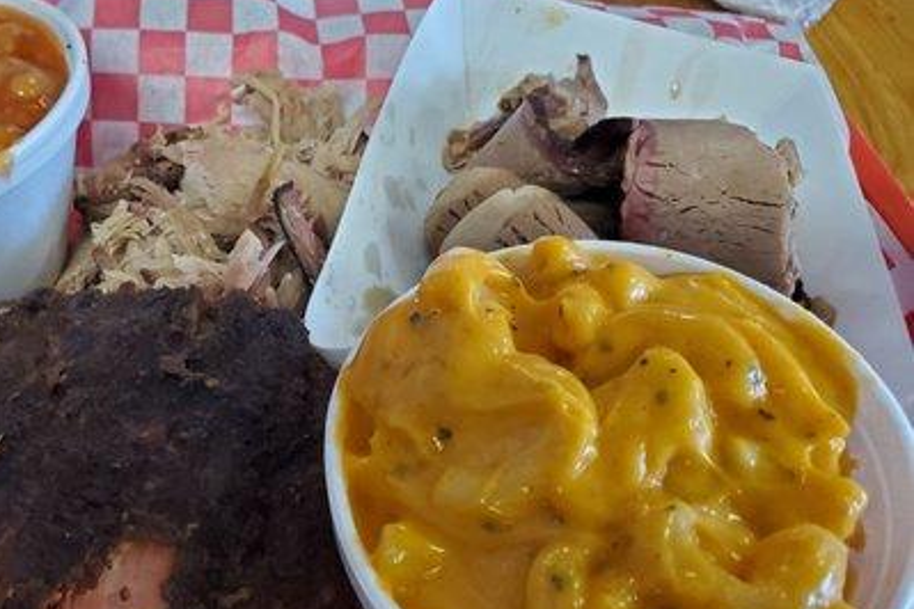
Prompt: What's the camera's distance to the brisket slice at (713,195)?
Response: 13.6 inches

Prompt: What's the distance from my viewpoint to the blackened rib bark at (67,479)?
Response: 12.1 inches

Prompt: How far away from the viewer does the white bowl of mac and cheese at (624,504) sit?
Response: 10.4 inches

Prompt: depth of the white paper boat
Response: 16.2 inches

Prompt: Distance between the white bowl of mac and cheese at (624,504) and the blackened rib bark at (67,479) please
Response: 3.9 inches

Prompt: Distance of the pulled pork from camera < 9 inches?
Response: No

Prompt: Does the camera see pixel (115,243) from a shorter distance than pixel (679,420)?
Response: No

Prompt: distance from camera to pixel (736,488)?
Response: 10.6 inches

